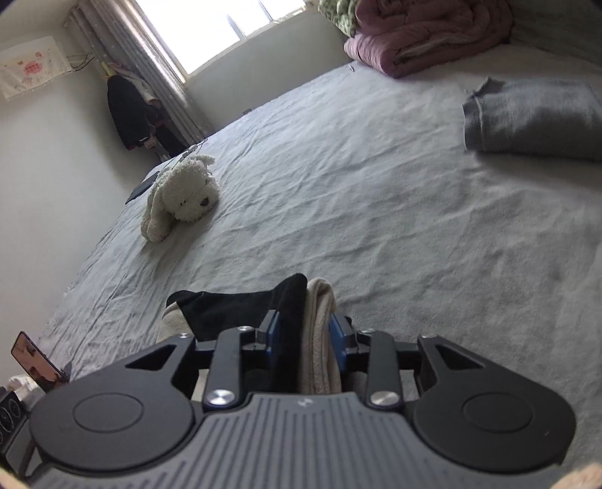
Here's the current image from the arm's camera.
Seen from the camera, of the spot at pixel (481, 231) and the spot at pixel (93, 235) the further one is the spot at pixel (93, 235).
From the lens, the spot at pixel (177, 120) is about 88.0 inches away.
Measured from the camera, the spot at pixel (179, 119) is 87.8 inches away.
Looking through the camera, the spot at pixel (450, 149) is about 12.1 inches away.
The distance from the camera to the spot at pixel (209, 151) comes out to 43.5 inches.
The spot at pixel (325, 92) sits 34.3 inches from the camera.
